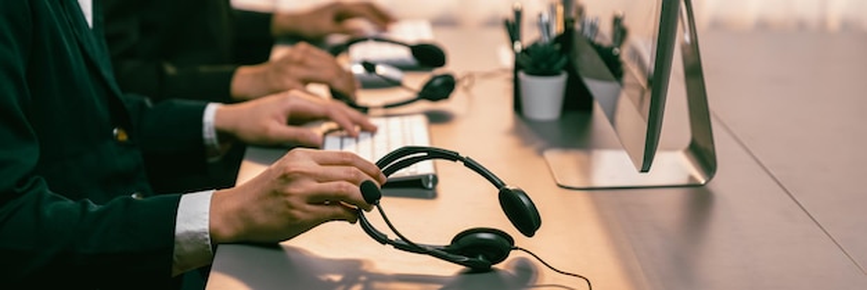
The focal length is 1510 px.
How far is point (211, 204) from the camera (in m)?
1.483
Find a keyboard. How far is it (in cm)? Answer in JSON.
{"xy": [388, 143], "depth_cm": 173.4}
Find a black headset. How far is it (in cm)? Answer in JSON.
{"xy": [470, 239], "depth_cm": 144.7}
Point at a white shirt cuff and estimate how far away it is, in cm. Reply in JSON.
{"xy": [193, 232], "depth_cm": 146.8}
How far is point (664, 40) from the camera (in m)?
1.456
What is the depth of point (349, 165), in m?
1.468
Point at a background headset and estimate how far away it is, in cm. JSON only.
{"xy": [423, 60], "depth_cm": 205.1}
